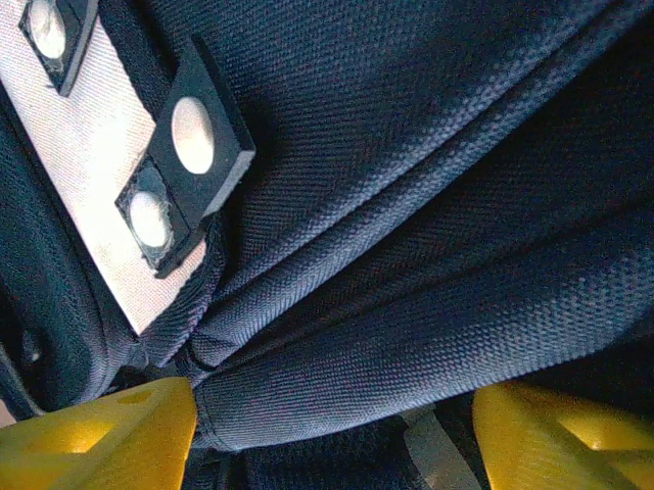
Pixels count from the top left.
### Depth estimate for point x=349, y=160, please. I need it in meters. Return JSON.
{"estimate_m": 0.072}

### Let me know the depth of point x=297, y=433. I need it in meters. Return JSON.
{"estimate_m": 0.097}

### Say the depth of point x=285, y=254. I need it in meters. Return JSON.
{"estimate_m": 0.084}

### How far from the camera would you say point x=599, y=400 is? I need it in meters. Return JSON.
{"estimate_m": 0.074}

### distance from camera to point x=300, y=286? I need it in meters. Return JSON.
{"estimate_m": 0.086}

### What's the length of the vector from point x=474, y=437 to point x=599, y=400? I need it in meters. Return JSON.
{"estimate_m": 0.028}

### What's the distance to point x=474, y=437 from the camera position? I need it in meters. Return JSON.
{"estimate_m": 0.091}

